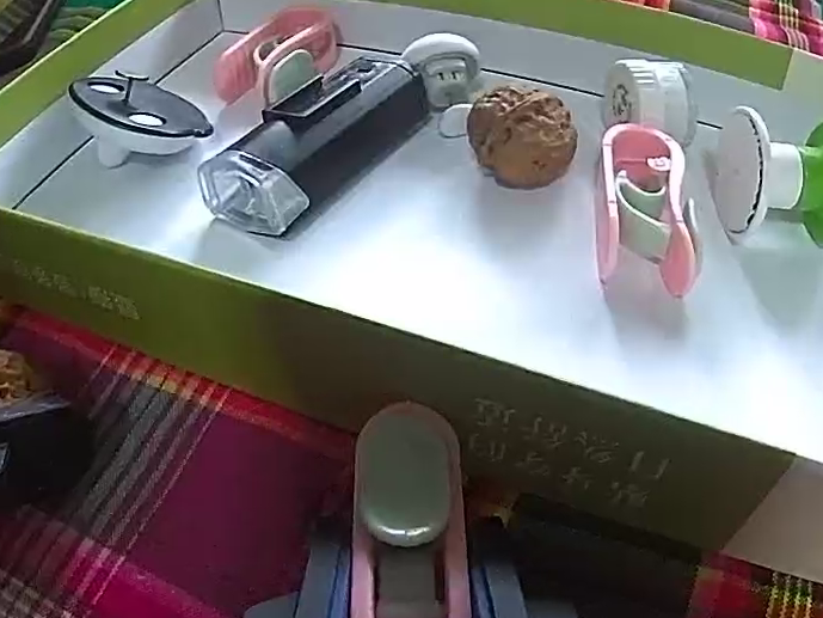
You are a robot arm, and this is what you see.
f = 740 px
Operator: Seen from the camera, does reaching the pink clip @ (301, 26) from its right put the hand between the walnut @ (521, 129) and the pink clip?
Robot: yes
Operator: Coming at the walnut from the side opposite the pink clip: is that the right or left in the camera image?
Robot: right
